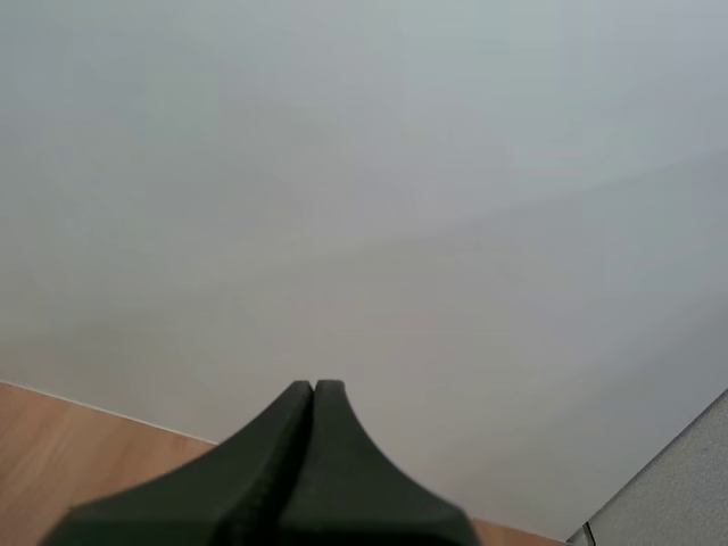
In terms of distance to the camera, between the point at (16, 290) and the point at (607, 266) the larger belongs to the point at (16, 290).
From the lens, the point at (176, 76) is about 32.9 cm away.
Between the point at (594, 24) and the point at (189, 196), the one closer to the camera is the point at (594, 24).
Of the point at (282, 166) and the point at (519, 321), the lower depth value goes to the point at (282, 166).
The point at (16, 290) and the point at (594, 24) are 57.0 cm apart.
